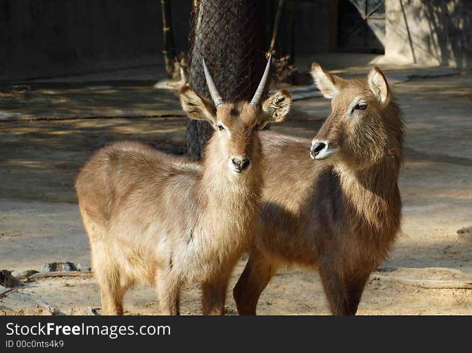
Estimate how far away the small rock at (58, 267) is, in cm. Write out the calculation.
Opposite edges: (42, 269), (77, 268)
Real size ~ 30.0 cm
Size in pixels = sqrt((77 - 42)**2 + (269 - 268)**2) = 35 px
Focal length ~ 1490 px
Depth = focal length * real size / size in pixels = 1490 * 30.0 / 35 = 1277.1 cm
